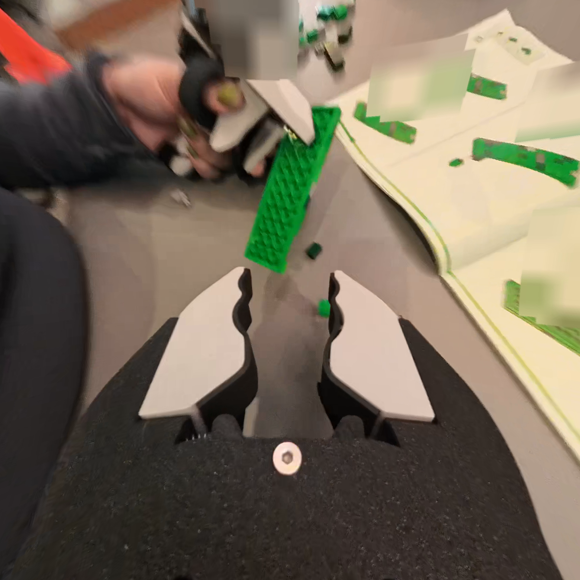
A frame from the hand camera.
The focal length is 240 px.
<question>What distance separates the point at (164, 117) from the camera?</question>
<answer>around 0.183 m</answer>
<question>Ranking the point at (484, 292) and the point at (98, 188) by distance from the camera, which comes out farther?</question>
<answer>the point at (98, 188)</answer>
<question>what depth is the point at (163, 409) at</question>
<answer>around 0.062 m</answer>
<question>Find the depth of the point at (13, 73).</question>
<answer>around 1.673 m</answer>
